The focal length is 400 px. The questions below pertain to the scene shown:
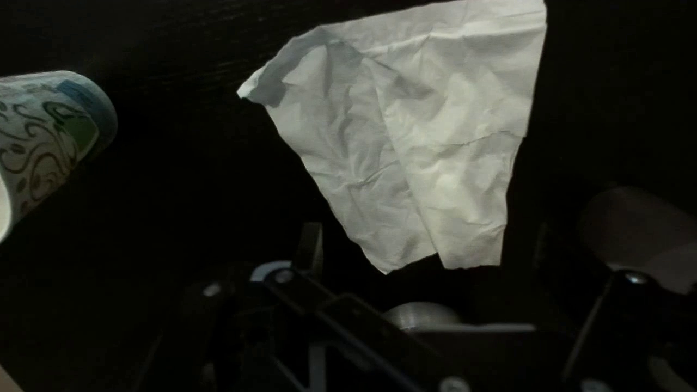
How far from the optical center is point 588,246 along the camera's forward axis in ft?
0.91

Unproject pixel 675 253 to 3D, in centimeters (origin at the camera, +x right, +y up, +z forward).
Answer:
(17.0, -2.9, 21.0)

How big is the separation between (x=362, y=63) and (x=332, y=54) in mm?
20

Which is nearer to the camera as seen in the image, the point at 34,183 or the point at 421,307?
the point at 34,183

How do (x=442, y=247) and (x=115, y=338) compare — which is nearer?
(x=442, y=247)

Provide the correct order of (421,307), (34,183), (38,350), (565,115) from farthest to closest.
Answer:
(38,350)
(421,307)
(565,115)
(34,183)

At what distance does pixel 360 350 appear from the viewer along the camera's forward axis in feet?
0.27

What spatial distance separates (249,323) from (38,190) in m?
0.18

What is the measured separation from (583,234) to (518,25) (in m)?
0.16

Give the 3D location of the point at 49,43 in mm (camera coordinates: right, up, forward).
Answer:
(-208, 106, 276)

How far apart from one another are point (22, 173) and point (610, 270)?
0.26m

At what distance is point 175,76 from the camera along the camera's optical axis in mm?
279

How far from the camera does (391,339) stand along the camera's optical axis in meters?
0.08

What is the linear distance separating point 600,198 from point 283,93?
0.786 ft

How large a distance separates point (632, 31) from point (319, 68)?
0.20 m

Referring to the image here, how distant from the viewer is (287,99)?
0.28 metres

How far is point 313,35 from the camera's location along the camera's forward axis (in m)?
0.26

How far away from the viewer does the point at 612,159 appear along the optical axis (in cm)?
28.2

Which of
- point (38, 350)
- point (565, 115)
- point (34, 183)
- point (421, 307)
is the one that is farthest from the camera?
point (38, 350)

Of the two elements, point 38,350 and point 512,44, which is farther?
point 38,350

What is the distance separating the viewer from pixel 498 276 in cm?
33.6

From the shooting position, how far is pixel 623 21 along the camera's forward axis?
242mm

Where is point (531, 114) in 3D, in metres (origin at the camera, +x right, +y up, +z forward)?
(0.123, 0.057, 0.272)
